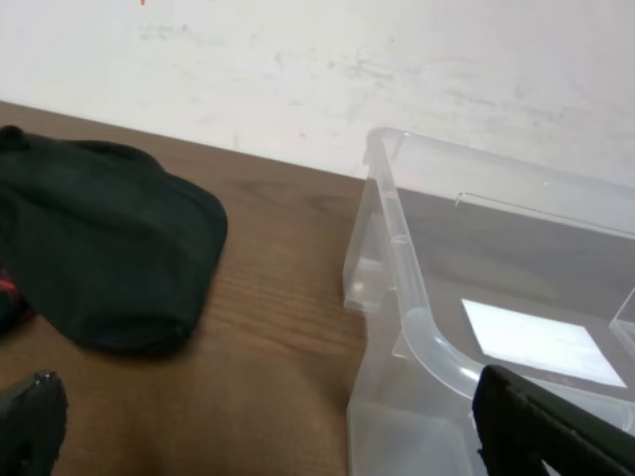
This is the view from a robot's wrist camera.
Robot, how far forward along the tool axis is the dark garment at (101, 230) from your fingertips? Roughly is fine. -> The approach-axis offset between the TCP and the dark garment at (101, 230) is 0.17 m.
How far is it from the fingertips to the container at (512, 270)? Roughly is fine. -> From the fingertips, the distance to the container comes to 0.40 m.
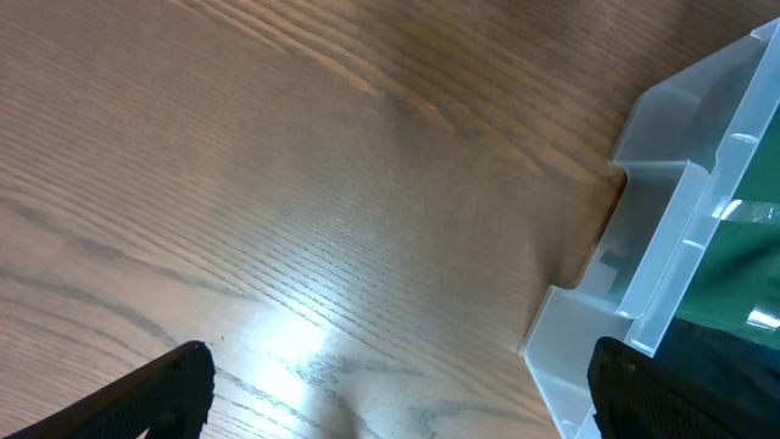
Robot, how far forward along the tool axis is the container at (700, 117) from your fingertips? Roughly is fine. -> The approach-axis offset between the TCP and the container is 0.17 m.
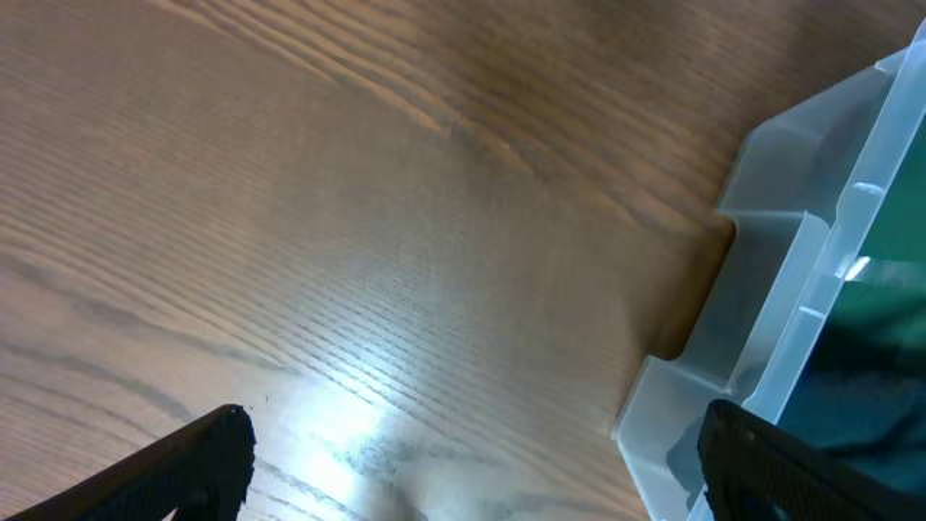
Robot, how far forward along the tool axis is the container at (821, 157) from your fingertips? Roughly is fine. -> The approach-axis offset between the TCP and the container is 0.16 m.
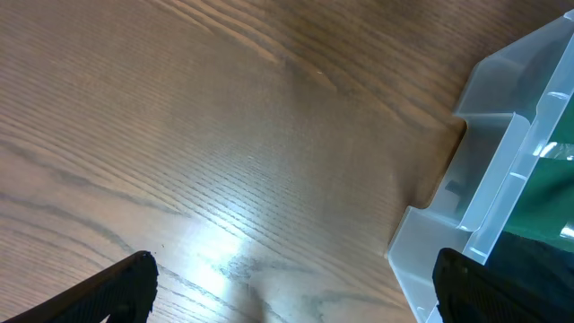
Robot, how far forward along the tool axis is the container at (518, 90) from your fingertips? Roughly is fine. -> The approach-axis offset between the TCP and the container is 0.16 m.
